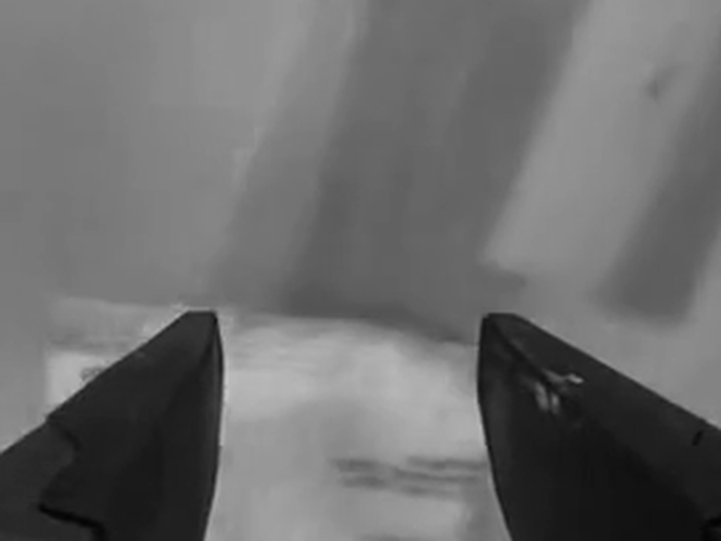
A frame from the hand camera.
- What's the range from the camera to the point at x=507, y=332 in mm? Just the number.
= 101
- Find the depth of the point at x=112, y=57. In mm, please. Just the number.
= 125
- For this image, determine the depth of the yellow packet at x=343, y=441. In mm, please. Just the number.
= 138
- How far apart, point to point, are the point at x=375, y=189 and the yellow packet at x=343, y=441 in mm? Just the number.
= 41
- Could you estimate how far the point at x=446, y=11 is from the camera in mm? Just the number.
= 139
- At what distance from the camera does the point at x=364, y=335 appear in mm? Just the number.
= 140
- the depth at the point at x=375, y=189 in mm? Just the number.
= 142
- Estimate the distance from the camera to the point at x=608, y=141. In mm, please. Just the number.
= 154
